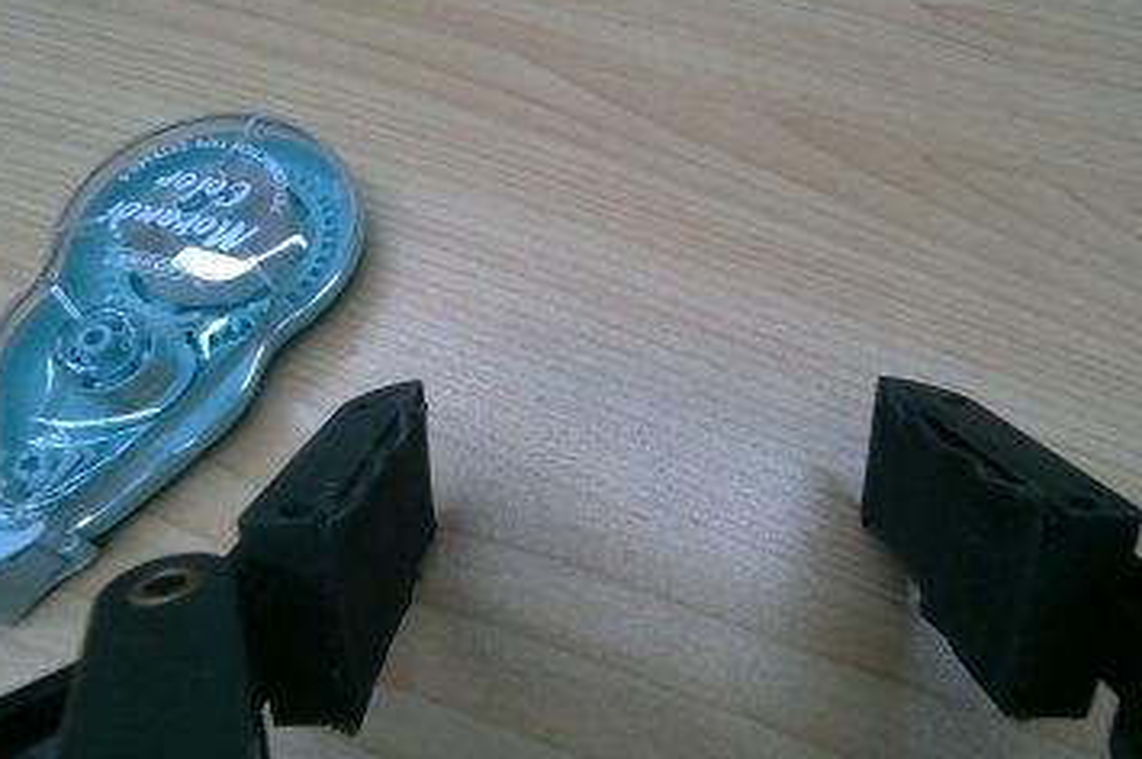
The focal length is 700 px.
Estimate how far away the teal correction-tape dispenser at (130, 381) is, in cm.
11.8
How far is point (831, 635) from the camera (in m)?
0.102
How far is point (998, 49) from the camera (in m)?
0.169
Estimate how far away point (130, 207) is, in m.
0.122
